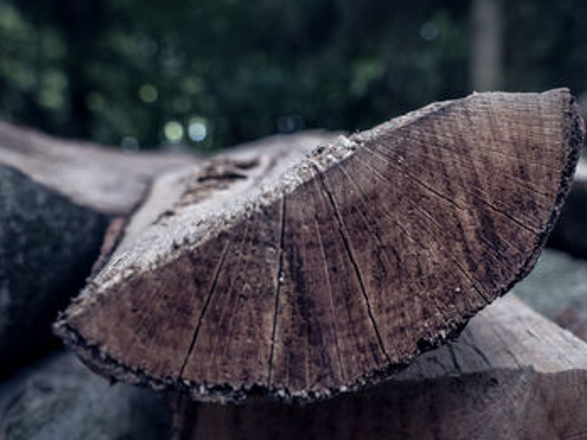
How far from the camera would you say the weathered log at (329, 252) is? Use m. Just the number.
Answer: 0.309
